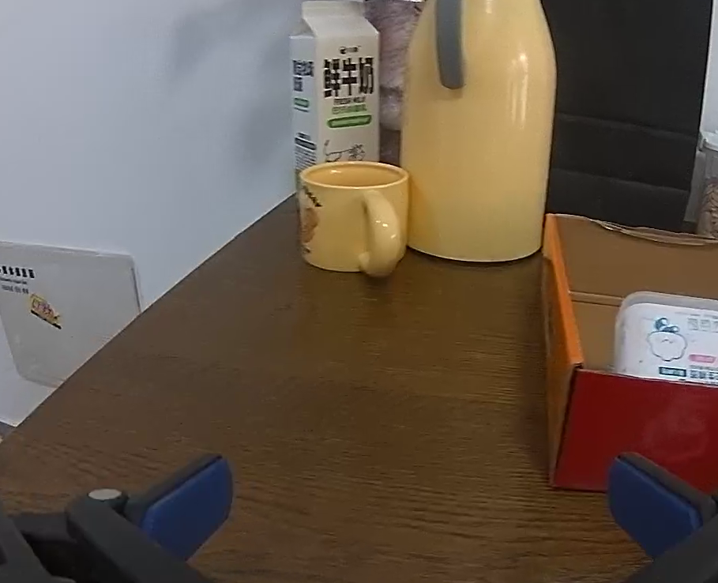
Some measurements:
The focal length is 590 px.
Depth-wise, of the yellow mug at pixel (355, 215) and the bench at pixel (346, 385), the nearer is the bench.
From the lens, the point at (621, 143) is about 571 millimeters away.
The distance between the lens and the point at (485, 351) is 387 millimeters.
